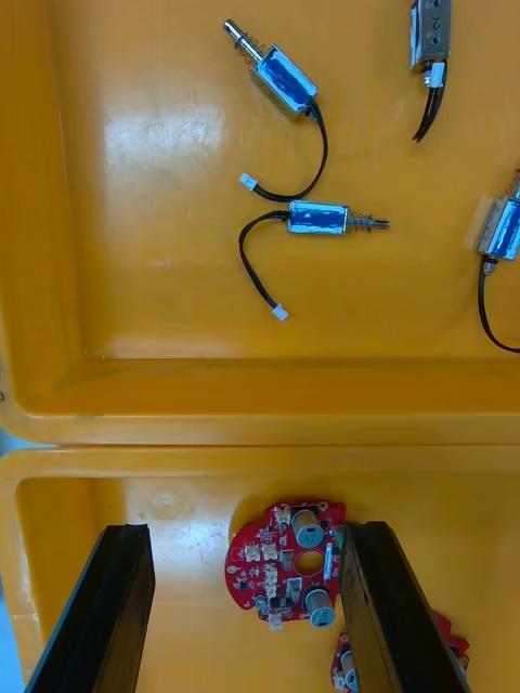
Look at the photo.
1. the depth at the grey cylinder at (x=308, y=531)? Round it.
24 centimeters.
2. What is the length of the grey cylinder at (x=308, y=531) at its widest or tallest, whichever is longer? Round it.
2 centimeters.
